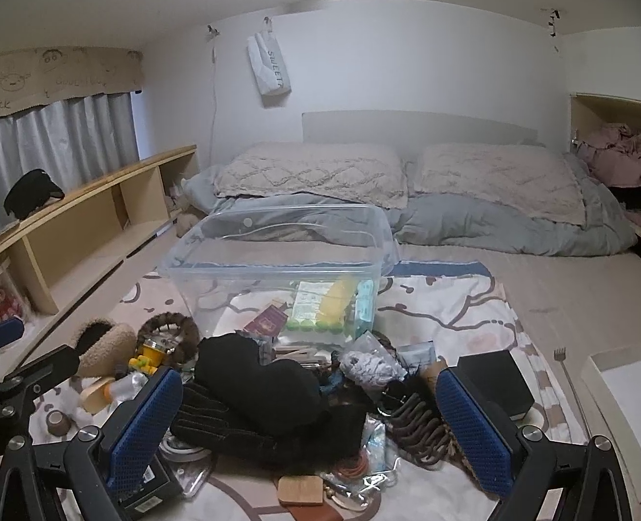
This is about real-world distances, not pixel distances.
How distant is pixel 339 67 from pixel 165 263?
113.3 cm

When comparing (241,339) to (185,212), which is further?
(185,212)

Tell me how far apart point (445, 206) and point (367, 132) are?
569 mm

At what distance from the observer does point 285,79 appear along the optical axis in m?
1.130

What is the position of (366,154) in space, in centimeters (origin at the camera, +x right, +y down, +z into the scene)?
(16.2, -37.3, 100.7)

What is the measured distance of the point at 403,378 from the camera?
38.2cm

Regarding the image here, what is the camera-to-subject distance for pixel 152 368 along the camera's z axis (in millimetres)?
433

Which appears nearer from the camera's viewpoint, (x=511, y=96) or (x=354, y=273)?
(x=354, y=273)

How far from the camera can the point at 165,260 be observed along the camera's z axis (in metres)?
0.462

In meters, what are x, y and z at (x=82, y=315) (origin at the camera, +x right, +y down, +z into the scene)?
(-0.646, 0.138, 0.616)

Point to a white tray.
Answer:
(639, 401)

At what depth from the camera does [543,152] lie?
91.7 cm

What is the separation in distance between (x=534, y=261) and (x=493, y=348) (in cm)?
47.8

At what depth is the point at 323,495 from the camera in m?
0.277

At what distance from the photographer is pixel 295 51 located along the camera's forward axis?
1.098 m

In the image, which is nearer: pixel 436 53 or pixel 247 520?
pixel 247 520

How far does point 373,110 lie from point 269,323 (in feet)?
3.497

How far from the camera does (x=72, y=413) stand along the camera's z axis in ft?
1.030
